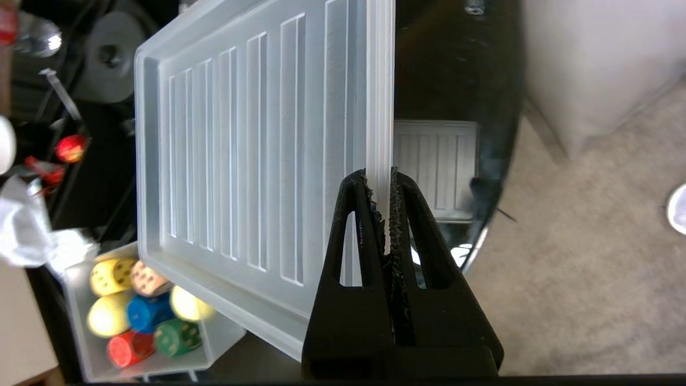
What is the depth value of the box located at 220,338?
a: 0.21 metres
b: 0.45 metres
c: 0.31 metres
b
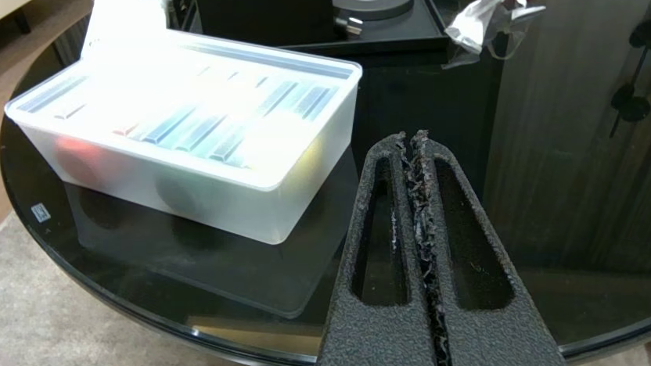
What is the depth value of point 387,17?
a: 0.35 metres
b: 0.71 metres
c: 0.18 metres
b
